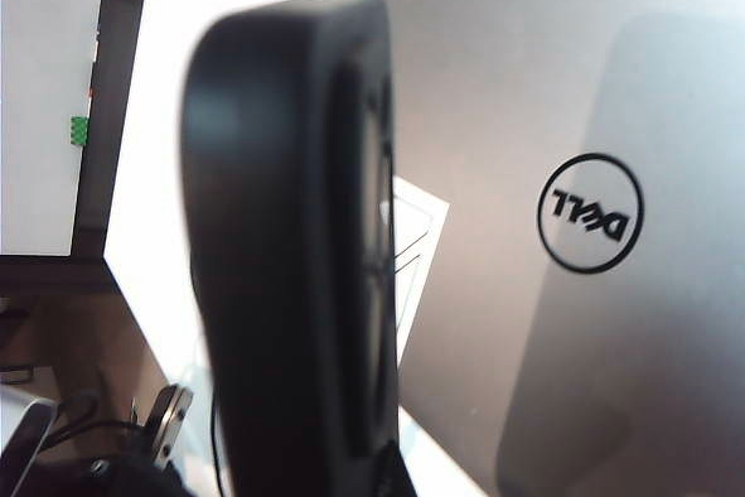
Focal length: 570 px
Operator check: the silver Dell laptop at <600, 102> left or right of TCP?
right

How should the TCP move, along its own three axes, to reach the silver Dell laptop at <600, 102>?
right 69 mm; up 22 mm; forward 125 mm

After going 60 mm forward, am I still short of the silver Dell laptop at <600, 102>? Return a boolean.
true

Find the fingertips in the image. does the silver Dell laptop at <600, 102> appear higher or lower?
higher

